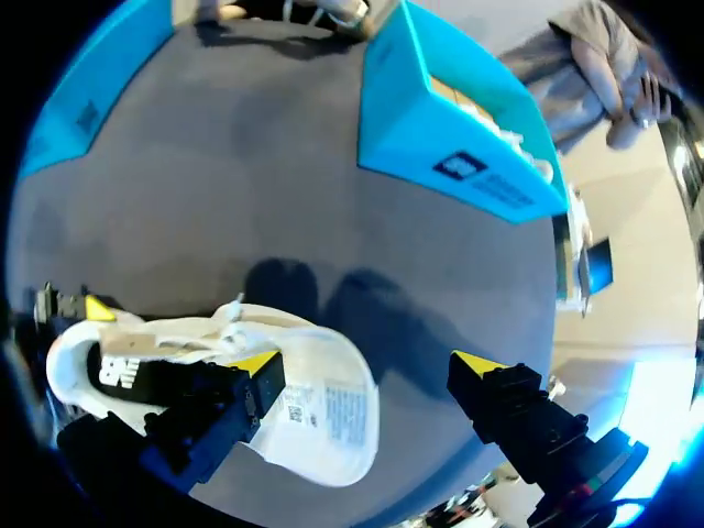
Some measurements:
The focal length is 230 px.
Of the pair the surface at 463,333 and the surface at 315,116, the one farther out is the surface at 463,333.
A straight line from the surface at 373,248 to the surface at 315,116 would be 187 millimeters long.
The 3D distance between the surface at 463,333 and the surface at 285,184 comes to 318 millimeters.
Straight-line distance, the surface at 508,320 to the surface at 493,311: 66 millimeters.
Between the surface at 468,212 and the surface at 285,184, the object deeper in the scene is the surface at 468,212.
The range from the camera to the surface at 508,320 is 390 millimeters.
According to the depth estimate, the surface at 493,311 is 364 millimeters from the camera.
